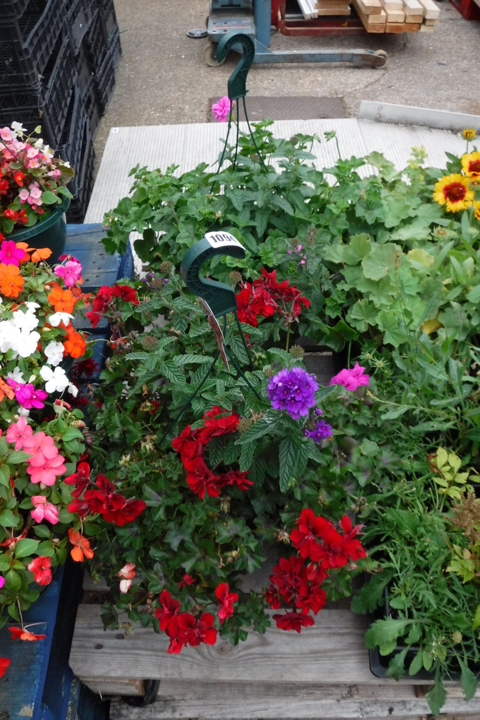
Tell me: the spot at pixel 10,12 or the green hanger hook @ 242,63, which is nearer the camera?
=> The green hanger hook @ 242,63 sits closer.
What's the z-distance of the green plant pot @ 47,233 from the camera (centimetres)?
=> It's 178.0 centimetres away.
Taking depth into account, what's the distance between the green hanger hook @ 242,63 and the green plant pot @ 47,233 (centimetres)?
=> roughly 61.0 centimetres
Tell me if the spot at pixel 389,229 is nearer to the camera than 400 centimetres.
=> yes
